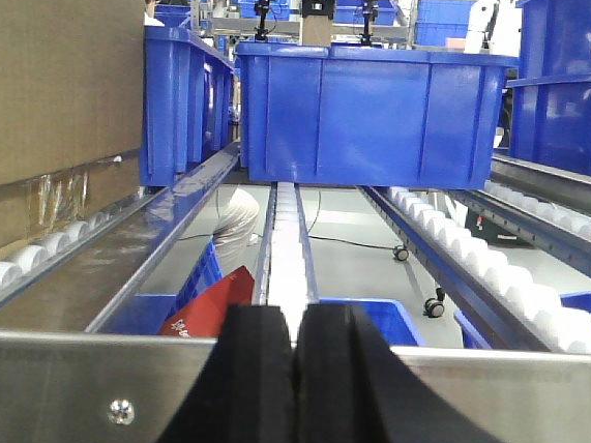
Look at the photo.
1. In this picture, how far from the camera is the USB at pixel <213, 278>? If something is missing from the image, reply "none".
none
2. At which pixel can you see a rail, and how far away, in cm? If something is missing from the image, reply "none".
<83, 392>, 17.9 centimetres
